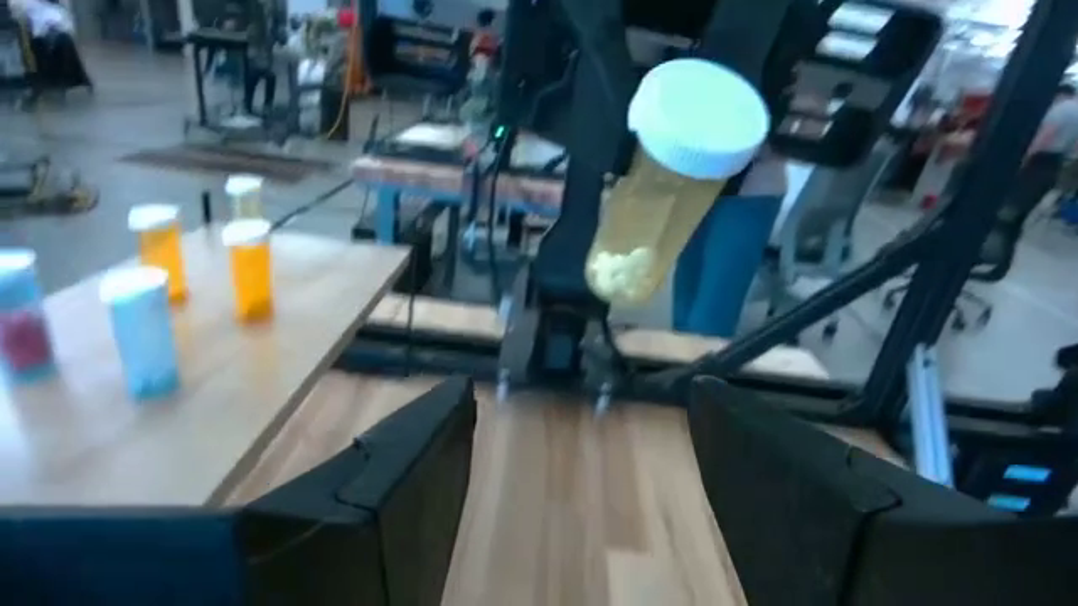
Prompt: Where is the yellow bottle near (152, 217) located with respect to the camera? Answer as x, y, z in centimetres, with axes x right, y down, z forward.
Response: [-25.2, -5.8, 34.9]

